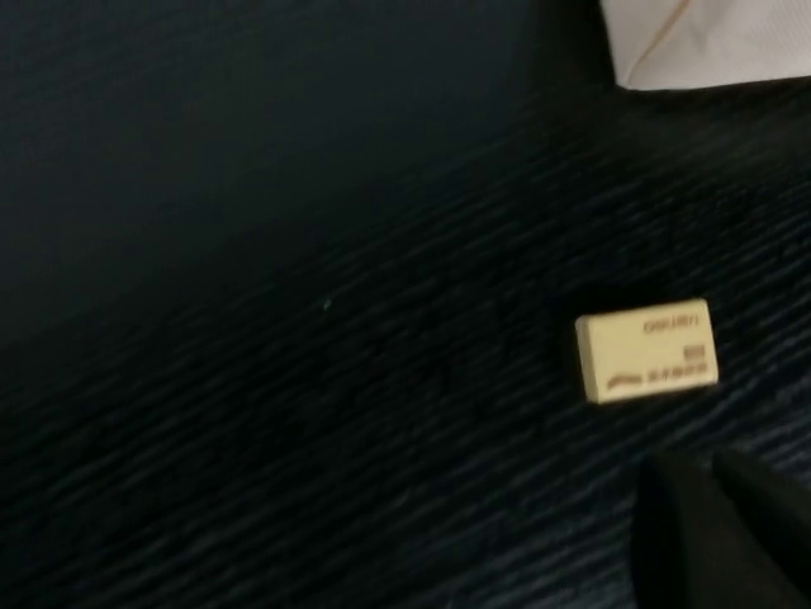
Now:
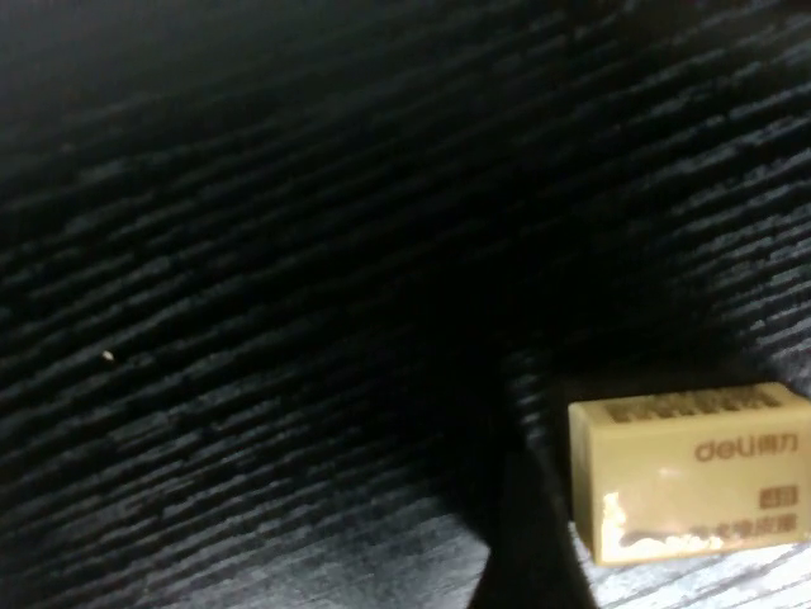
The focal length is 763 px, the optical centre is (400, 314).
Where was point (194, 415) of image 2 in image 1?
[371, 337]
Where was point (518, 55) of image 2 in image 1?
[526, 143]
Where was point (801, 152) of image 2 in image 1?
[676, 180]
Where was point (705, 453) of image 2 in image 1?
[648, 328]
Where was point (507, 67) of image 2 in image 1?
[521, 149]
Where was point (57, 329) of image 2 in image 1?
[301, 292]
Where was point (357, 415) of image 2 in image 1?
[458, 332]
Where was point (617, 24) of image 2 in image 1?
[573, 126]
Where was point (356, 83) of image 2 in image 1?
[448, 160]
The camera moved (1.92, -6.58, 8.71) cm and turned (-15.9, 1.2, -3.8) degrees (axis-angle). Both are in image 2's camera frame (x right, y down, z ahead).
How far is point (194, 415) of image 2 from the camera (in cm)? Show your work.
Match in image 1: (371, 337)
Lens distortion: small
With the camera's turn undone = (371, 337) rotated by (15.9, -1.2, 3.8) degrees = (359, 119)
Disparity in y = 119 - 415 = -296 px
Pixels from centre = 119 - 314 = -195 px
Depth = (focal length × move down - pixels from centre × move ahead) / disparity = (763 × (-6.58) - (-195) × 8.71) / (-296) = (-5020.54 - (-1698.45)) / (-296) = -3322.09 / (-296) = 11.2 cm
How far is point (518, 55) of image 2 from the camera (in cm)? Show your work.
Match in image 1: (526, 143)
Lens distortion: small
With the camera's turn undone = (526, 143) rotated by (15.9, -1.2, 3.8) degrees = (542, -90)
Disparity in y = -90 - 55 = -145 px
Pixels from centre = -90 - 314 = -404 px
Depth = (focal length × move down - pixels from centre × move ahead) / disparity = (763 × (-6.58) - (-404) × 8.71) / (-145) = (-5020.54 - (-3518.84)) / (-145) = -1501.7 / (-145) = 10.4 cm
